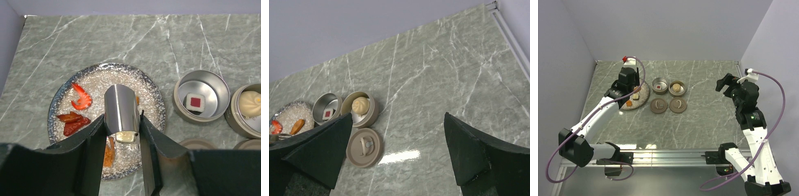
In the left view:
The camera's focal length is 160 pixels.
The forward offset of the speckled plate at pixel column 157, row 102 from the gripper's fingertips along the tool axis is 152mm.
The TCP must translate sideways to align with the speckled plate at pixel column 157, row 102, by 68mm to the right.
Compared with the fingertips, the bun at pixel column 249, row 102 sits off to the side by 261mm to the right.
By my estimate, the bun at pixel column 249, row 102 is 339mm from the camera.
